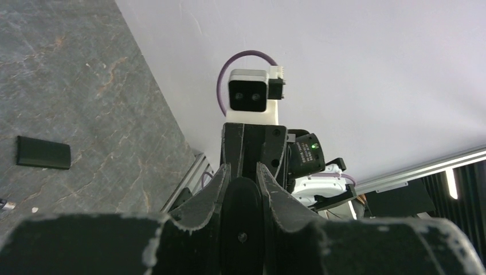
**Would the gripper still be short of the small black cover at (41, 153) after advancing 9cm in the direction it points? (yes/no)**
yes

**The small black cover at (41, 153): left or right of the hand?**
left

